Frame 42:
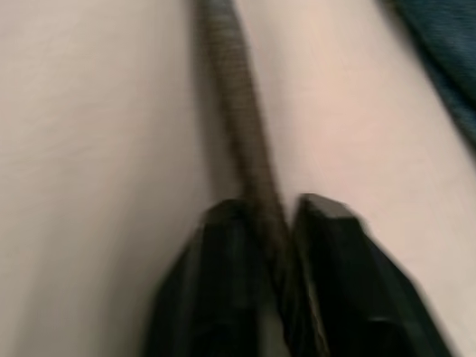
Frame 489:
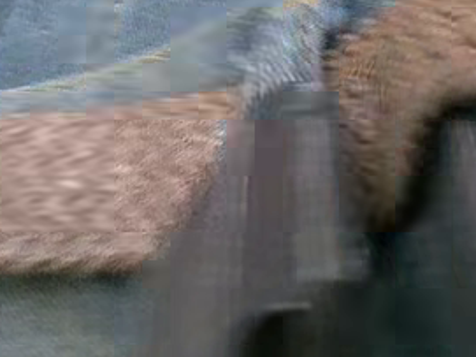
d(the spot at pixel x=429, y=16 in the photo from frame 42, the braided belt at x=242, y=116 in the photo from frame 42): 7.3 centimetres
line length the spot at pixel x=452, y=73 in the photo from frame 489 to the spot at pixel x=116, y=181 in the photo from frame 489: 5.5 centimetres
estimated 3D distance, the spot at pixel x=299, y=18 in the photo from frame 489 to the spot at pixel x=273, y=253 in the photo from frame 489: 5.0 centimetres
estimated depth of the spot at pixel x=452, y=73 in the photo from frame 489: 6.8 centimetres
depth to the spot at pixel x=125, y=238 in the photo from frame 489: 10.0 centimetres
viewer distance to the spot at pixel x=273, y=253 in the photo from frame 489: 6.3 centimetres
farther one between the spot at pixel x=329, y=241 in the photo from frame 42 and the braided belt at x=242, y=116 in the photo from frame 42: the braided belt at x=242, y=116 in the photo from frame 42
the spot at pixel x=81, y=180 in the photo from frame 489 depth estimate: 10.6 centimetres
